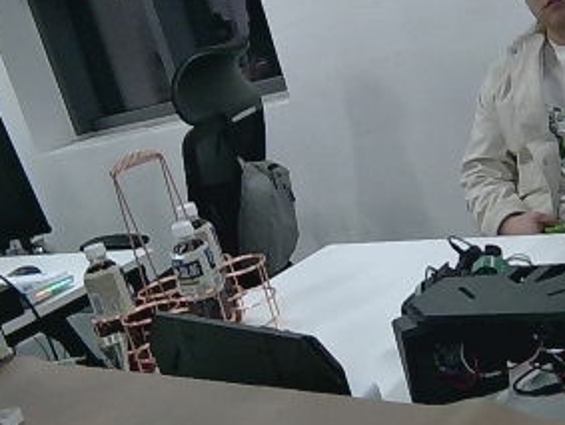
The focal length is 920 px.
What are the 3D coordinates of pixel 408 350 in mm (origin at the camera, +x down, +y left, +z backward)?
(149, -136, -987)

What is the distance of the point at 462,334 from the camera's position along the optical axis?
98.4 cm

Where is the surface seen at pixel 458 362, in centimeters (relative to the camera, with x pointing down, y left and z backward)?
(16.6, -19.5, -101.1)

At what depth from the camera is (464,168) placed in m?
2.115

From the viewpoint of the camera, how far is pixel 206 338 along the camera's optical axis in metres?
1.102

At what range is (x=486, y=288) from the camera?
99.6 cm

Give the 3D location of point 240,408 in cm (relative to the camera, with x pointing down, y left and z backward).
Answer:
(19.9, 4.2, -93.5)

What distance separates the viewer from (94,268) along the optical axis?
1390mm

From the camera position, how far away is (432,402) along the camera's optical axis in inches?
39.78

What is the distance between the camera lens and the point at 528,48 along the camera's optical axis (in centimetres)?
206.1

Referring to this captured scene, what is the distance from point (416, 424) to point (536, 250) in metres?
0.723

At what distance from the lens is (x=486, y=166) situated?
6.764ft

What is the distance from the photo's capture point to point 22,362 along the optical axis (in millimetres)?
1325
